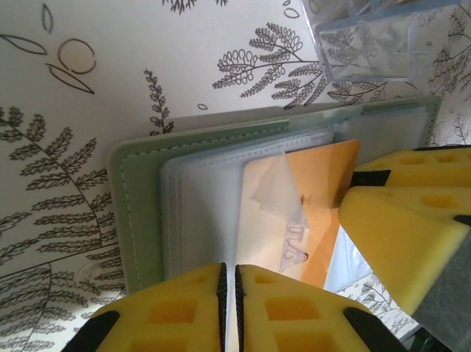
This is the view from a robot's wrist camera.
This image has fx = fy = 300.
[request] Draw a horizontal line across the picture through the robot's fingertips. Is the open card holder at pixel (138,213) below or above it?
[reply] Above.
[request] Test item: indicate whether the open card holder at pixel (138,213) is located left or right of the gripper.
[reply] Left.
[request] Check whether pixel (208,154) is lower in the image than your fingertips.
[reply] No.
